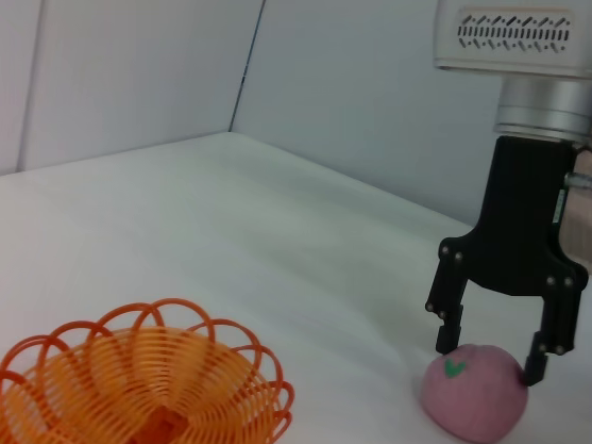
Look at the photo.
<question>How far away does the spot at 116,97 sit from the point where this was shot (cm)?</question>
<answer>Approx. 71.3 centimetres.</answer>
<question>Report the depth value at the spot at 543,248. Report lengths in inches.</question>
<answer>Approx. 15.4 inches.</answer>
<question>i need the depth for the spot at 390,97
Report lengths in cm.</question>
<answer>Approx. 91.9 centimetres.</answer>
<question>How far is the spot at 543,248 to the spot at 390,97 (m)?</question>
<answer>Approx. 0.562 metres.</answer>
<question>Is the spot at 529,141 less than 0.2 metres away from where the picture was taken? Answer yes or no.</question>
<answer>No.</answer>
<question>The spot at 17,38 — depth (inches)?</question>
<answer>Approx. 22.1 inches.</answer>
